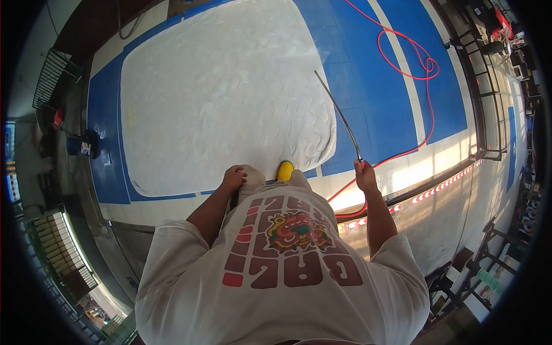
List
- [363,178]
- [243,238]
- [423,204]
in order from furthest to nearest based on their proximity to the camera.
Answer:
1. [423,204]
2. [363,178]
3. [243,238]

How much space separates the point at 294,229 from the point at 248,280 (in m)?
0.131

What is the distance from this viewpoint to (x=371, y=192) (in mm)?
496

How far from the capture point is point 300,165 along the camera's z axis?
4.118ft

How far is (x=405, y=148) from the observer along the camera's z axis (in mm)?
1208

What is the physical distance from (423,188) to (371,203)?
54.05 inches

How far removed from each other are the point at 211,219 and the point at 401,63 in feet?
5.951

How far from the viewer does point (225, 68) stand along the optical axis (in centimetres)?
126.6

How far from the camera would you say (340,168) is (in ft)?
4.269

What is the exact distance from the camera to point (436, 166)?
4.012 feet

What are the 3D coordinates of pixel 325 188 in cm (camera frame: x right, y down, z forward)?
(37.8, 33.4, 129.9)

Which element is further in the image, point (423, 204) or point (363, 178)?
point (423, 204)

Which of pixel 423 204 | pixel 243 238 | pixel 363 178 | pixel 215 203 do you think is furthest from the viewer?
pixel 423 204

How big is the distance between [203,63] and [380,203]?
150.9 centimetres

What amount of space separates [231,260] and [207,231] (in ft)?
0.631

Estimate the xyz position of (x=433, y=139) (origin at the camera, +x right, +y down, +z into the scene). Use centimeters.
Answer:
(149.7, -5.3, 117.4)

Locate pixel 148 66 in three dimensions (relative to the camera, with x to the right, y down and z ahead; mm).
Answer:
(-1267, -779, 1280)

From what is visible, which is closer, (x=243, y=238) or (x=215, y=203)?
(x=243, y=238)

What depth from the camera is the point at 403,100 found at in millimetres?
1192

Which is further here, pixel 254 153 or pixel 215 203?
pixel 254 153

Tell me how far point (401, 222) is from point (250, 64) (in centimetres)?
193.9

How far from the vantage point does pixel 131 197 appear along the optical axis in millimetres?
1384

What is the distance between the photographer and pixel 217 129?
1309 mm
